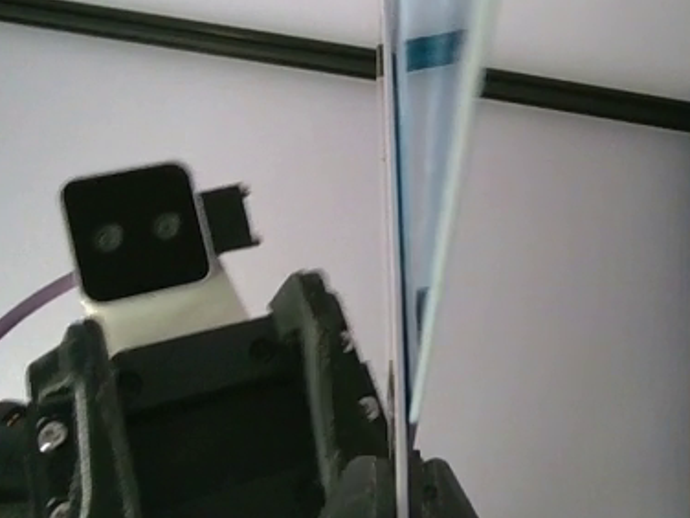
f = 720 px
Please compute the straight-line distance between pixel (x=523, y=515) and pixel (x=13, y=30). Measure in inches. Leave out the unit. 33.1
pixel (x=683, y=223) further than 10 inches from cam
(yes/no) yes
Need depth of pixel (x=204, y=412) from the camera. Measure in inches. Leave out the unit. 8.6
